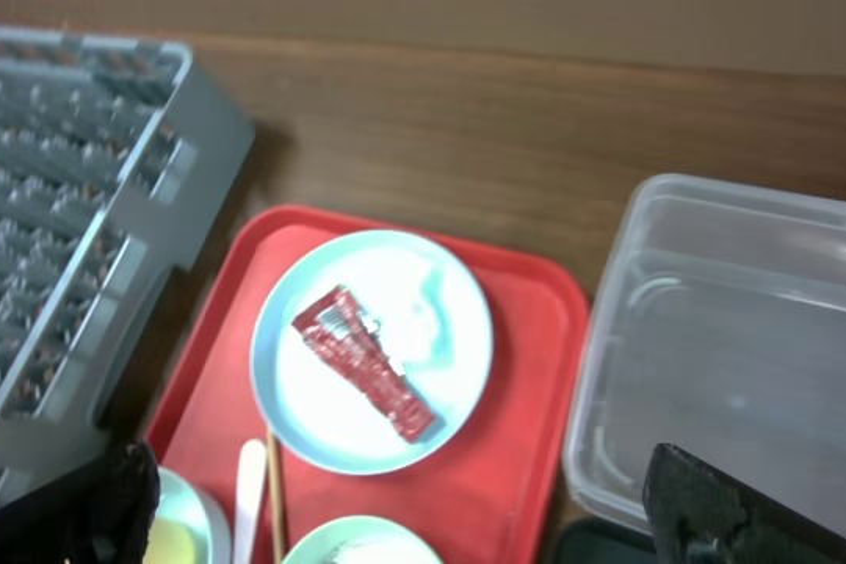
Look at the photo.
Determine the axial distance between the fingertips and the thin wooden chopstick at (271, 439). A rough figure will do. 22cm
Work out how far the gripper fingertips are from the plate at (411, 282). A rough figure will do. 31cm
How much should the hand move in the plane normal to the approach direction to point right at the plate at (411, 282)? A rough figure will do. right 1cm, down 10cm
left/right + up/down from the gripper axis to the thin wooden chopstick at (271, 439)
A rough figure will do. left 10cm, down 19cm
